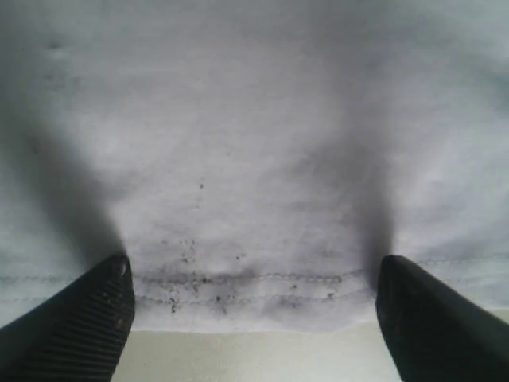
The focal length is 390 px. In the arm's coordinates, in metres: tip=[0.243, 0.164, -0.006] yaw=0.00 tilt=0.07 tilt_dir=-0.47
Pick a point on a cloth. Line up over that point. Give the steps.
Cloth: pixel (260, 147)
Spot straight below the gripper: (257, 281)
Gap right in the image ≈ 0.000 m
Gap up in the image ≈ 0.042 m
Image right, in the arm's axes = (cos(yaw), sin(yaw)) = (cos(0.00), sin(0.00)) = (1.000, 0.000)
Image up, in the arm's axes = (-sin(yaw), cos(yaw)) = (0.000, 1.000)
Move = gap right * image right + gap up * image up = 0.000 * (1.000, 0.000) + 0.042 * (0.000, 1.000) = (0.000, 0.042) m
Target = tip + move = (0.243, 0.164) + (0.000, 0.042) = (0.243, 0.206) m
Distance to move = sqrt(0.000^2 + 0.042^2) = 0.042 m
Lined up to begin with (within 0.02 m)? 0.042 >= 0.02, so no
